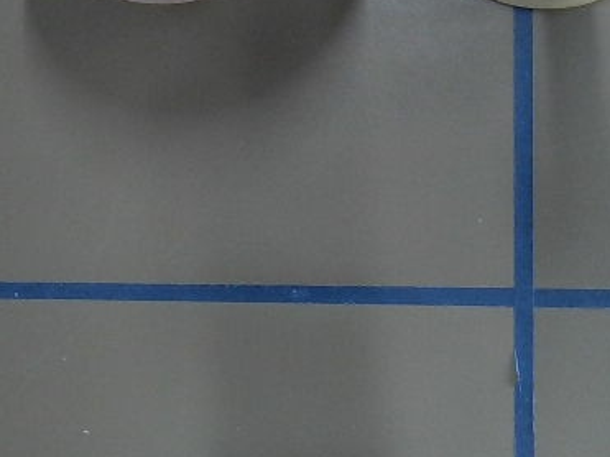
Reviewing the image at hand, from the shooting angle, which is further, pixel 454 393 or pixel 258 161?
pixel 258 161

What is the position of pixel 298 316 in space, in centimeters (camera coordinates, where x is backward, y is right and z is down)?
(-41.9, -0.4, 4.9)

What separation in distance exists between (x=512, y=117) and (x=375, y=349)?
0.15m

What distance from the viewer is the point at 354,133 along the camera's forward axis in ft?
1.39

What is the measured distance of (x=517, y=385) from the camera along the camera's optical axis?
0.40m

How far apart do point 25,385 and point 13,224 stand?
0.09 m

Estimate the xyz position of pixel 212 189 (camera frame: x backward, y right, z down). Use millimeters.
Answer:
(-434, -52, -22)

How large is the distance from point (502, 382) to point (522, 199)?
98 millimetres

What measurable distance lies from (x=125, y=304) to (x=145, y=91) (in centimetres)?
12.5

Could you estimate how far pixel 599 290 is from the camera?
1.305 ft

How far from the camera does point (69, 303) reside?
1.443 feet

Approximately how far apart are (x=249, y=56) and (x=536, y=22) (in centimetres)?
16.1

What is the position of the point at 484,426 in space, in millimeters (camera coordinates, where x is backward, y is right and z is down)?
(-399, 94, 104)

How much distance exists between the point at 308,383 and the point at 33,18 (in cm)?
27.3

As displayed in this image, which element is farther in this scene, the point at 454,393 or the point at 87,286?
the point at 87,286

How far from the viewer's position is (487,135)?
0.41 meters

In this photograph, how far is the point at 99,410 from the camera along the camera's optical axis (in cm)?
43.1

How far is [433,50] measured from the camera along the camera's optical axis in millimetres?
423

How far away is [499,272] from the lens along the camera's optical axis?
40.6 cm

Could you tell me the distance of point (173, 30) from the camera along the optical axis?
0.45 m
